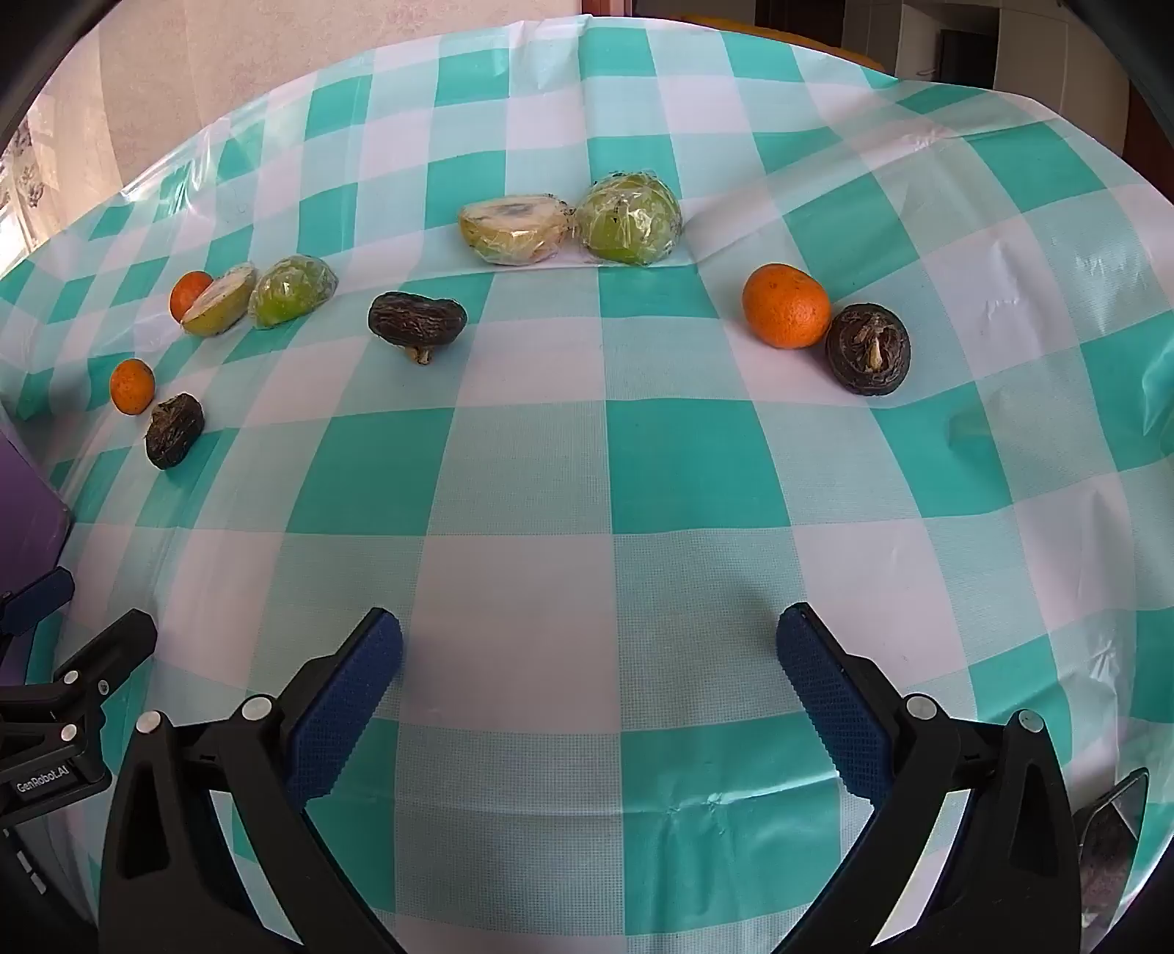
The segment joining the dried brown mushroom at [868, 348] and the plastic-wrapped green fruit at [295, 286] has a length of 0.300 m.
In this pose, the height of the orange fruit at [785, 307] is 0.031 m.
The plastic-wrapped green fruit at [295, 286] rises 0.031 m from the work surface.
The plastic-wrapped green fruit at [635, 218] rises 0.044 m from the work surface.
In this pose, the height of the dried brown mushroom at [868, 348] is 0.031 m.
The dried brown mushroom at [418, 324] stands 0.028 m high.
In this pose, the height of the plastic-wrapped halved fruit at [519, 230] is 0.033 m.
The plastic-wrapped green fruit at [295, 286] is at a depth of 0.208 m.
